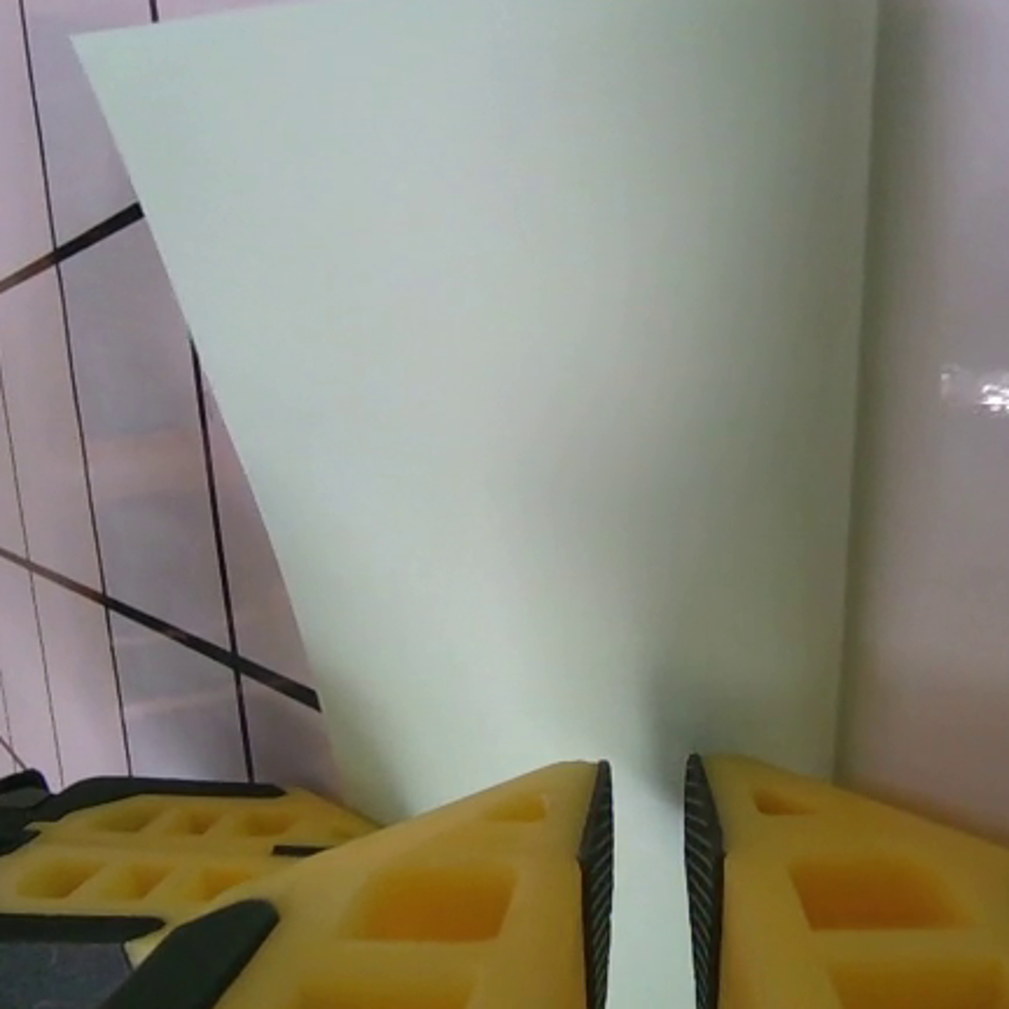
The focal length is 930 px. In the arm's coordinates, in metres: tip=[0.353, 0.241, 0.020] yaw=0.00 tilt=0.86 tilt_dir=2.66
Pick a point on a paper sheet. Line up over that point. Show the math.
Paper sheet: pixel (510, 239)
Going straight down, the gripper lands at: (693, 786)
Error right in the image ≈ -0.012 m
Error up in the image ≈ 0.057 m
Image right, in the arm's axes = (cos(yaw), sin(yaw)) = (cos(0.00), sin(0.00)) = (1.000, 0.000)
Image up, in the arm's axes = (-sin(yaw), cos(yaw)) = (0.000, 1.000)
Move = error right × image right + error up × image up = -0.012 × (1.000, 0.000) + 0.057 × (0.000, 1.000) = (-0.012, 0.057) m
Goal = tip + move = (0.353, 0.241) + (-0.012, 0.057) = (0.341, 0.298) m
Distance to move = √((-0.012)² + 0.057²) = 0.058 m
Already lined up (within 0.02 m)? 0.058 ≥ 0.02, so no
